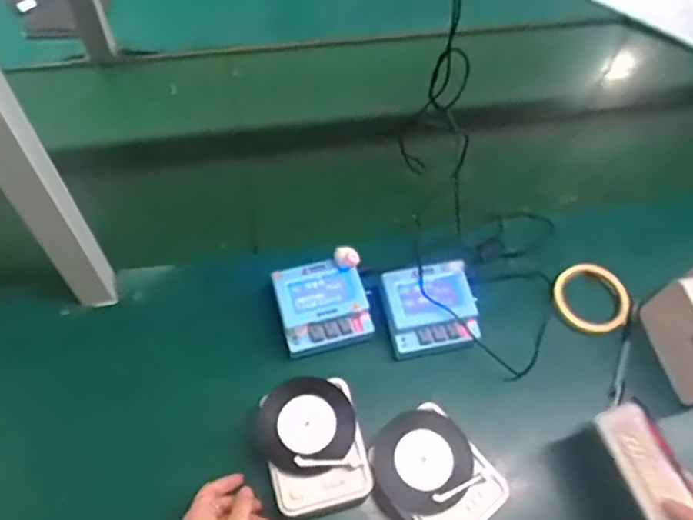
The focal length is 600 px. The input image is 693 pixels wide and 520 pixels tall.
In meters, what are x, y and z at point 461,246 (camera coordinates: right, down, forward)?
(0.147, -0.017, 0.763)

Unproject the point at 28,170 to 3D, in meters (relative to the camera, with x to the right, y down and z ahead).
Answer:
(-0.276, -0.078, 0.525)

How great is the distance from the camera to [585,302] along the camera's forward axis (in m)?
0.778

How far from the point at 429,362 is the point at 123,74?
2.226ft

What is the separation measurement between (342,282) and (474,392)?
20.2 cm

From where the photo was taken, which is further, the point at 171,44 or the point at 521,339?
the point at 171,44

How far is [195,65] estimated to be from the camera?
3.120 feet

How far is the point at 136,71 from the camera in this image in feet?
3.147

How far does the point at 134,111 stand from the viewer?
0.993 metres

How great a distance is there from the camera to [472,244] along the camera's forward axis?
2.550 feet

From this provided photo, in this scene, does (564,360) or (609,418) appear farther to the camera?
(564,360)

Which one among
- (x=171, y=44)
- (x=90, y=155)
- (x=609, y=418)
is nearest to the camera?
(x=609, y=418)

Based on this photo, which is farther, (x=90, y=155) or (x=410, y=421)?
(x=90, y=155)

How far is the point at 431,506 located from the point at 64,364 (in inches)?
20.28

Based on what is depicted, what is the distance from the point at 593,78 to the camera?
1.223m

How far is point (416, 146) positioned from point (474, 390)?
346 mm

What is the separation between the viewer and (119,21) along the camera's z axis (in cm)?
103.5

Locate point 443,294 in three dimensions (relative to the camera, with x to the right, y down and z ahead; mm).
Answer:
(114, 40, 698)

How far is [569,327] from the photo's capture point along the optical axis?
0.739 m

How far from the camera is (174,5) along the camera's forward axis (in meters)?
1.002

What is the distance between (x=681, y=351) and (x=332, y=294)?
0.401 metres

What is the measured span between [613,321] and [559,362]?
96mm

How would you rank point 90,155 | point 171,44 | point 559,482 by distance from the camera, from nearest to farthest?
1. point 559,482
2. point 90,155
3. point 171,44
